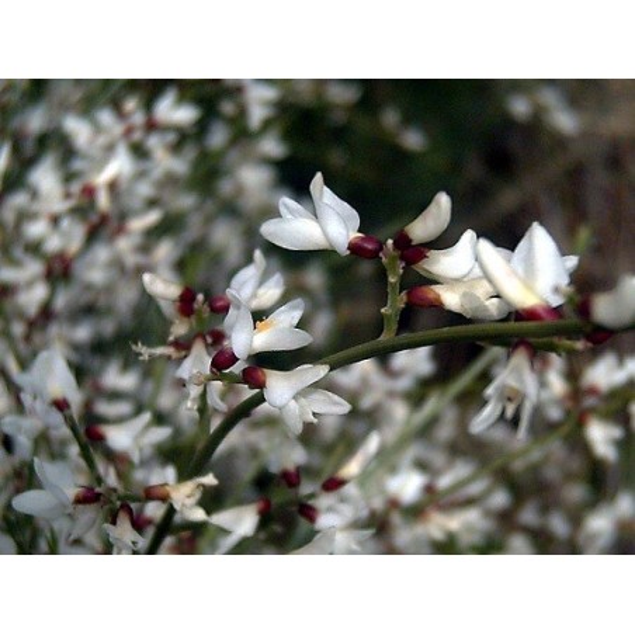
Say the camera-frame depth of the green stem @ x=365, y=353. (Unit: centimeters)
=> About 17.5 cm.
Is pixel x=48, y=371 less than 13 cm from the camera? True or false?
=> False.
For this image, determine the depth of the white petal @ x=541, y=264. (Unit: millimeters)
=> About 175 mm.
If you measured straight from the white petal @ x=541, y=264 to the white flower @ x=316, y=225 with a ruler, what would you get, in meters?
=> About 0.028 m.
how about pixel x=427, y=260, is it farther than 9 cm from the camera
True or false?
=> True.
